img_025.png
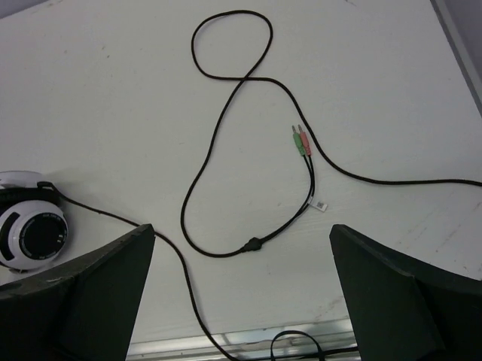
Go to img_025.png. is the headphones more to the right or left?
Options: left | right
left

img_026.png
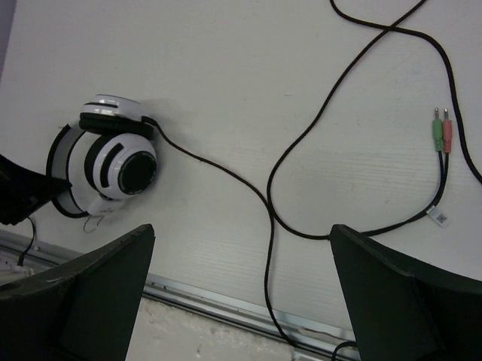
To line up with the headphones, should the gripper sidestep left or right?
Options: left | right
left

